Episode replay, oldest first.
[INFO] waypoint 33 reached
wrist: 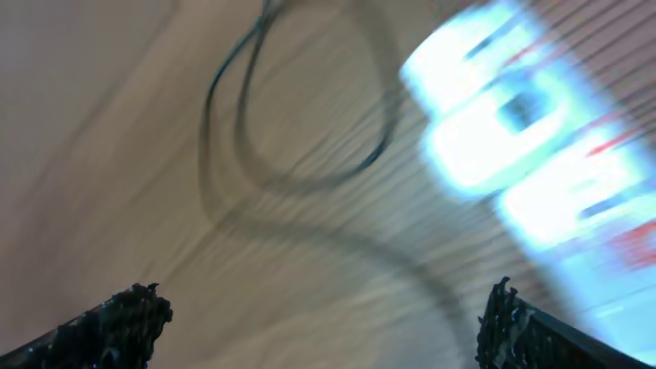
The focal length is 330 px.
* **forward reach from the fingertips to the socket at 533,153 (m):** 0.082
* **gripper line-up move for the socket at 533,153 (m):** 0.101 right / 0.017 up
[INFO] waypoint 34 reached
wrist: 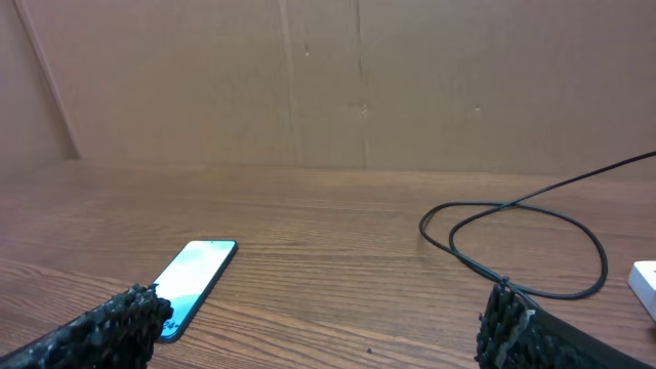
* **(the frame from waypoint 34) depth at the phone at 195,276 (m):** 0.400
